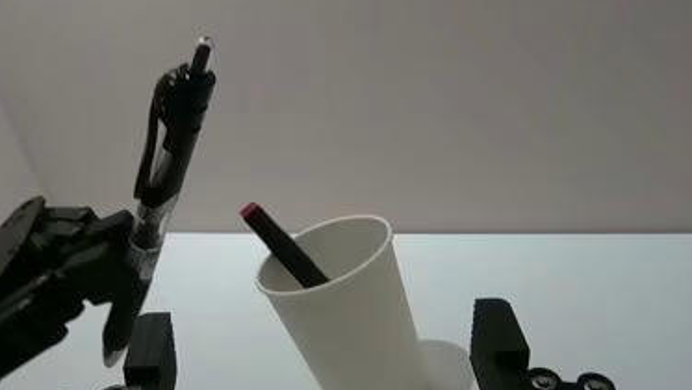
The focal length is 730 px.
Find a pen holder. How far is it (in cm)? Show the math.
Pixel: (347, 325)
Endpoints: (305, 357), (405, 295)
Apparent size = sqrt((405 - 305)**2 + (357 - 295)**2) = 118 px
Real size ~ 7.0 cm
Distance = focal length * real size / apparent size = 730 * 7.0 / 118 = 43.3 cm
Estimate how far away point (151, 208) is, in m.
0.230
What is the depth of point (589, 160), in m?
0.543
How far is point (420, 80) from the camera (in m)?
0.599
